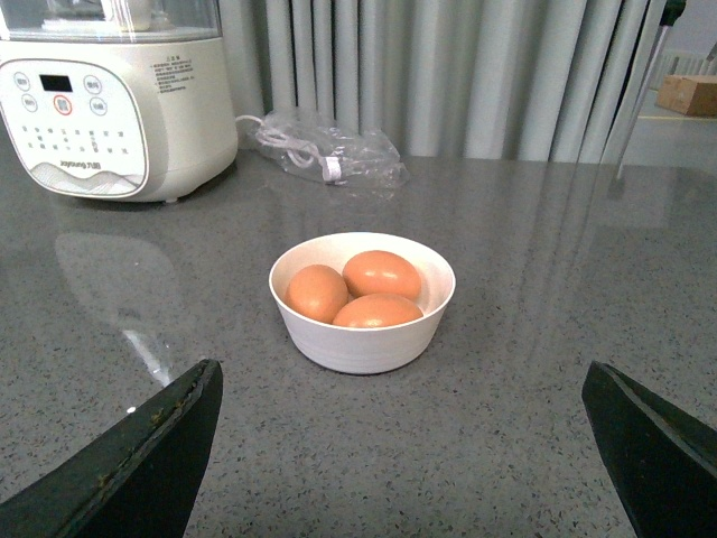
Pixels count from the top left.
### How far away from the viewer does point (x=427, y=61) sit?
63.2 centimetres

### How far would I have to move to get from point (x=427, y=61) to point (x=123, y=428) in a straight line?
66.2 centimetres

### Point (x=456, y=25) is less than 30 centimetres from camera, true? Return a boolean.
false

